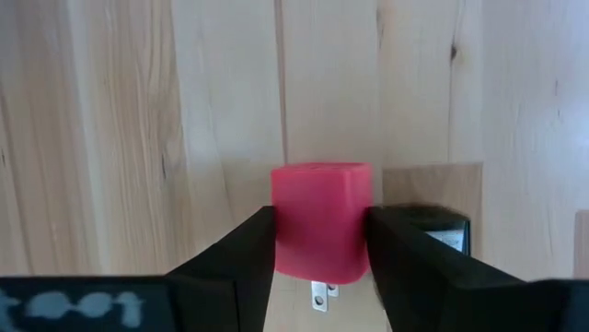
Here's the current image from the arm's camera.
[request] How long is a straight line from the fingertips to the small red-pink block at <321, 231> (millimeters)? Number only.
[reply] 12
